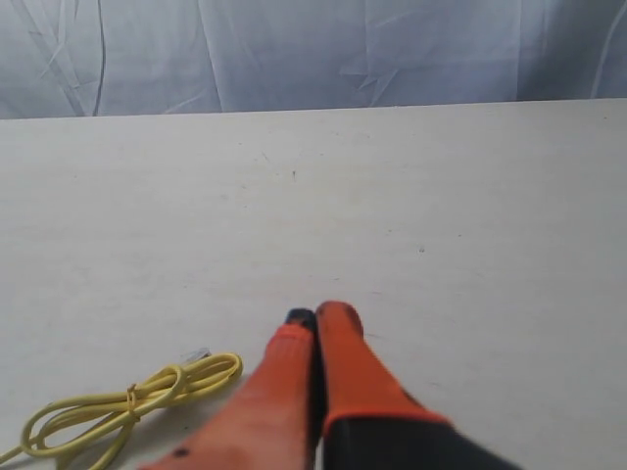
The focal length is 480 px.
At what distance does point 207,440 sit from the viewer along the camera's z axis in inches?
2.64

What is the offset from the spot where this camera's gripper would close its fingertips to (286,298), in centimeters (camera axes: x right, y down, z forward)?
(-2.1, 3.0, 25.2)

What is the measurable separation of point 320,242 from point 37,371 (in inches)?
9.09

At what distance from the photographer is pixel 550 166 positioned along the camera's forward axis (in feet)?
1.64

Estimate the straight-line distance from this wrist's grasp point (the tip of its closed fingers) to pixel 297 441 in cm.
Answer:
5.5

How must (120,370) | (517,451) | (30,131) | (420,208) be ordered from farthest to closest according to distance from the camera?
(30,131), (420,208), (120,370), (517,451)

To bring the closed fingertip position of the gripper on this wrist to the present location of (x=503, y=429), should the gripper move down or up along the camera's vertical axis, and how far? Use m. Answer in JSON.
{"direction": "down", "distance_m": 0.087}

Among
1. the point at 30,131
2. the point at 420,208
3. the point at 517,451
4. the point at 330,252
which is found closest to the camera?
the point at 517,451

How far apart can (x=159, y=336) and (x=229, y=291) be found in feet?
0.20

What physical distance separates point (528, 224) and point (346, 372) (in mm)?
387

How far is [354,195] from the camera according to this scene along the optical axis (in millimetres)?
484

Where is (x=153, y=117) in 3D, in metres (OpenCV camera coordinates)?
(-0.225, -0.139, 0.686)

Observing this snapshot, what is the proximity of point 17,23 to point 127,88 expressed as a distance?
0.19 metres

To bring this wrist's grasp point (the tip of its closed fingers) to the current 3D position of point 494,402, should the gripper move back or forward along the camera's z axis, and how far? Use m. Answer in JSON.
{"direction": "forward", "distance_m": 0.168}

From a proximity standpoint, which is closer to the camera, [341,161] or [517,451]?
[517,451]

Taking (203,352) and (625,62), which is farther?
(625,62)

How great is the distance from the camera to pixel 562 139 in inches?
21.59

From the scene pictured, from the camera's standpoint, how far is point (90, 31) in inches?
30.19

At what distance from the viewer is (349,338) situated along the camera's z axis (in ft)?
0.32

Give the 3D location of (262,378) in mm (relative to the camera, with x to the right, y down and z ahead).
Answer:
(-9, 29, 85)

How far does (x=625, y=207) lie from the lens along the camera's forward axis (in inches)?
17.19

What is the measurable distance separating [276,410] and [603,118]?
2.087 ft

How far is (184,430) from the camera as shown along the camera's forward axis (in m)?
0.29

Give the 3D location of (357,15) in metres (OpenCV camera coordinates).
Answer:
(0.065, -0.292, 0.709)

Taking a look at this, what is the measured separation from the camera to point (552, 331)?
329 mm

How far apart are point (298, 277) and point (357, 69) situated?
0.46m
